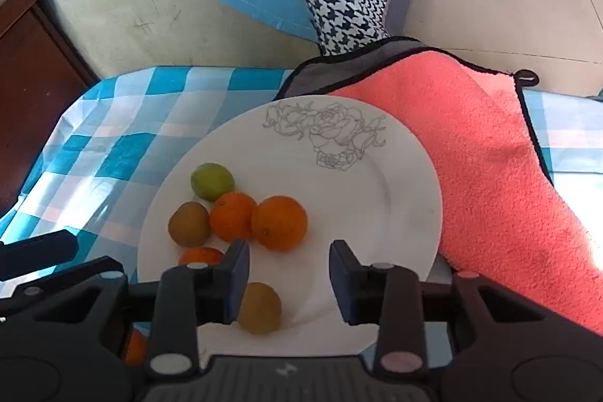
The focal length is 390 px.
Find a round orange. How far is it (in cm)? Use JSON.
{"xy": [231, 214], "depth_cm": 23.8}
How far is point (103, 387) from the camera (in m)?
0.047
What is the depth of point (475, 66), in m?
0.268
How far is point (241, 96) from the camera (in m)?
0.365
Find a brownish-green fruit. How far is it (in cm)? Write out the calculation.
Position in the image: (190, 229)
Edge pixels: (176, 211), (205, 240)
Span in the image = sqrt((205 - 176)^2 + (240 - 211)^2) = 41 px
Real span: about 2.8 cm
Depth = focal length * real span / span in the image = 390 * 2.8 / 41 = 26.6 cm
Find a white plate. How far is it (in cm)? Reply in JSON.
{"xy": [365, 181], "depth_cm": 24.5}
